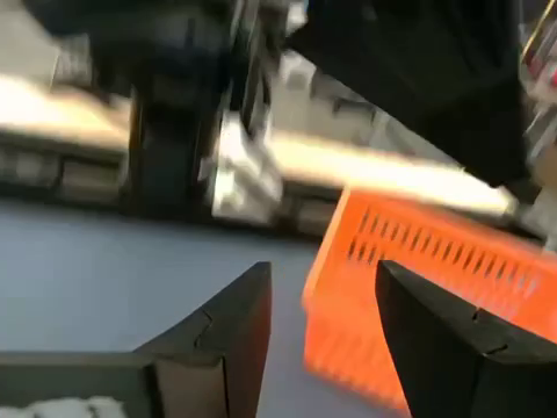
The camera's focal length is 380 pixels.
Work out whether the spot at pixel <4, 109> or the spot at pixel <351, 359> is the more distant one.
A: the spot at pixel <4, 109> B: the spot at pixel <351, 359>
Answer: A: the spot at pixel <4, 109>
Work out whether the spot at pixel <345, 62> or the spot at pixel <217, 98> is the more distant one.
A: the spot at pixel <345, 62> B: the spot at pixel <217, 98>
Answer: B: the spot at pixel <217, 98>
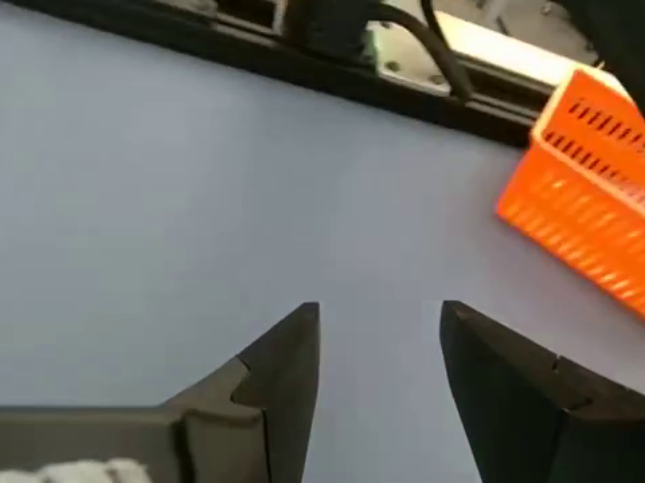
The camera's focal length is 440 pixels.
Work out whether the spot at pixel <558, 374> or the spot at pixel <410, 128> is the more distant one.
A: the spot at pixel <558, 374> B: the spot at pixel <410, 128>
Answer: B: the spot at pixel <410, 128>
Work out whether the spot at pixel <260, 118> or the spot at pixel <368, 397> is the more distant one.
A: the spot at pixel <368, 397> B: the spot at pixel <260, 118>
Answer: B: the spot at pixel <260, 118>
